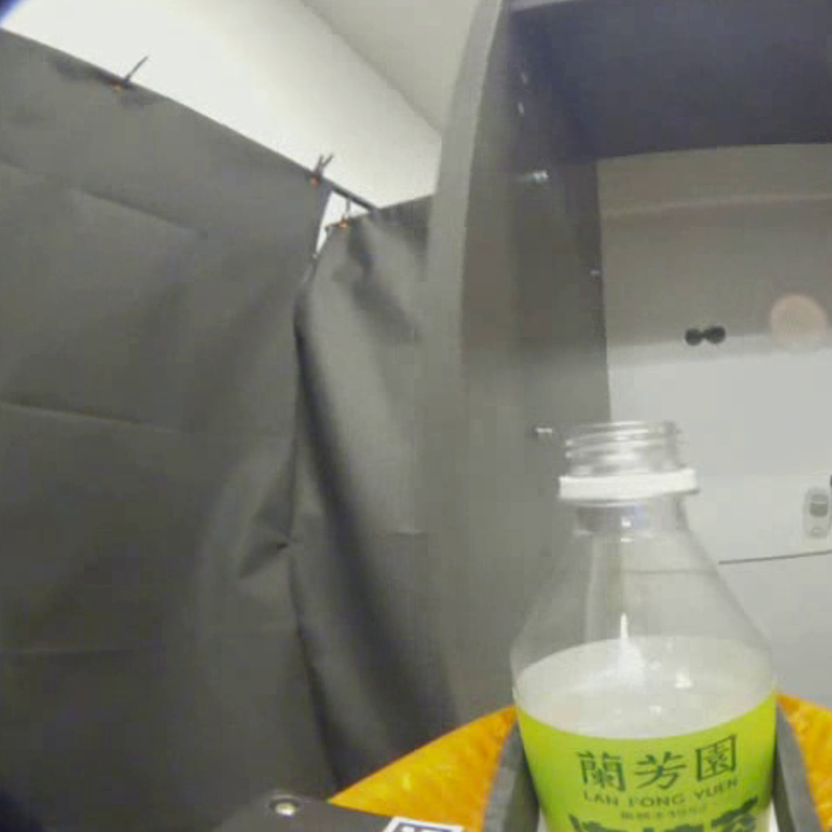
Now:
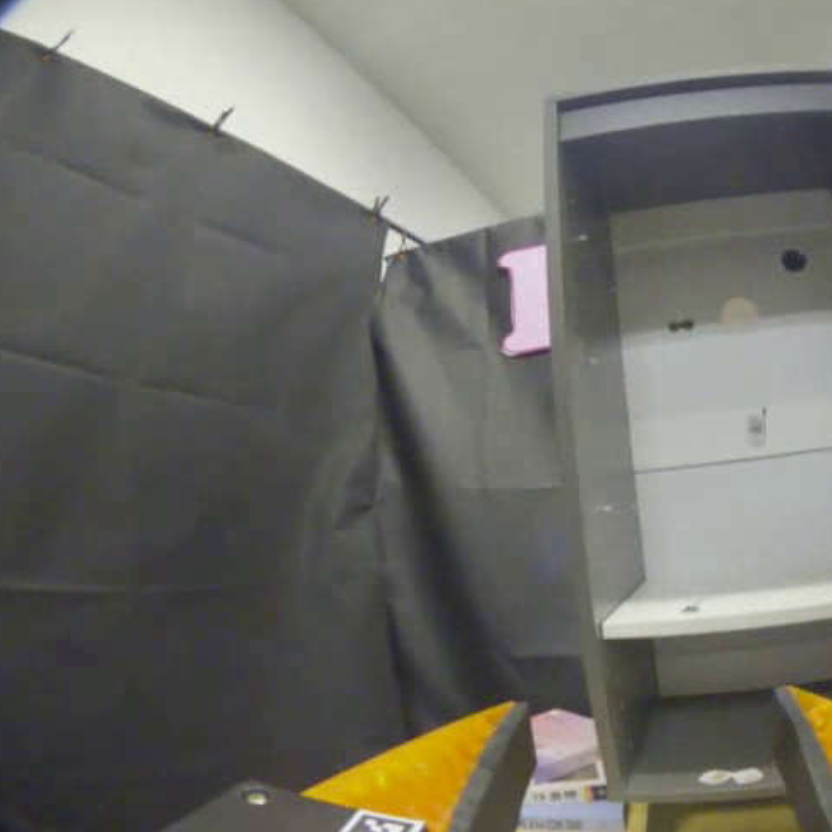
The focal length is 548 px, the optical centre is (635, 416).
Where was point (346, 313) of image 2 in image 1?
[263, 299]
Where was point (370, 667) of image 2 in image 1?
[293, 741]
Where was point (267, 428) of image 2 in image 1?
[162, 446]
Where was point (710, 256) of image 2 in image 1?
[747, 236]
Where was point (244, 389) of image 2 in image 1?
[137, 397]
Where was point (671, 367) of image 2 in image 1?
[688, 398]
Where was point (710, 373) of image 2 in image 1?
[746, 410]
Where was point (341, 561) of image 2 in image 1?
[253, 609]
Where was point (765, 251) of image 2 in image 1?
out of view
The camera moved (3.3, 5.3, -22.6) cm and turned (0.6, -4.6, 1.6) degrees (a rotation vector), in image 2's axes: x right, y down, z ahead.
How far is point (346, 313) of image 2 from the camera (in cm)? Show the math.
Match in image 1: (263, 299)
Lens distortion: too large to triangulate
Depth by eye ≈ 121.8 cm
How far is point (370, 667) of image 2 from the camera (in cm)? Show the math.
Match in image 1: (293, 741)
Lens distortion: too large to triangulate
Depth by eye ≈ 90.1 cm
